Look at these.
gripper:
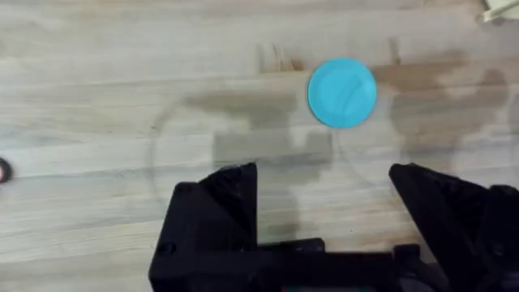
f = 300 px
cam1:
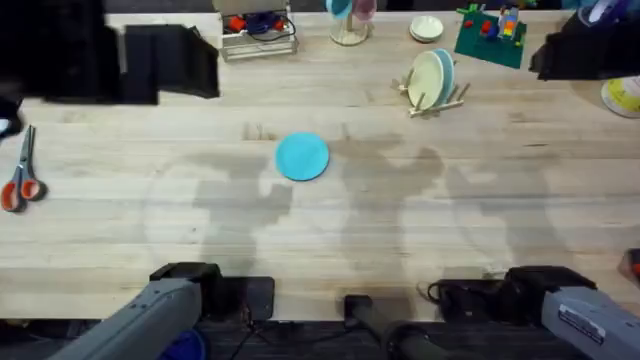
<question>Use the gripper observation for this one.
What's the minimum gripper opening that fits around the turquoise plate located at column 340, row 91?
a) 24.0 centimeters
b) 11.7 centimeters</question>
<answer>b</answer>
